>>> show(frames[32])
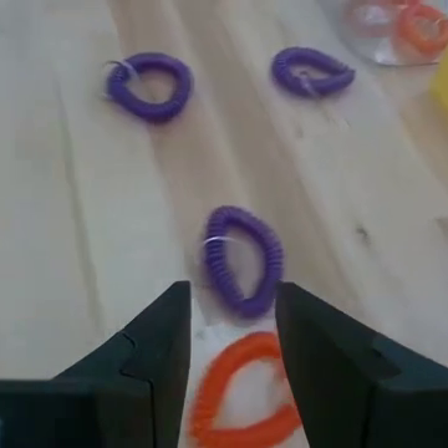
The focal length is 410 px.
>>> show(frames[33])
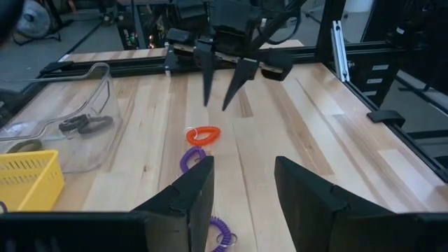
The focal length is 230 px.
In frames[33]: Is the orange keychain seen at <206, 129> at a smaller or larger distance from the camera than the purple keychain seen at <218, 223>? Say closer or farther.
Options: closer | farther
farther
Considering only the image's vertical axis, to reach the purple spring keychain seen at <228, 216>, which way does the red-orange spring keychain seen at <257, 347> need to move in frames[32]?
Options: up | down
up
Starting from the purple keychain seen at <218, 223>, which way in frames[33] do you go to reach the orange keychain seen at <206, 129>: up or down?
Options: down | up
up
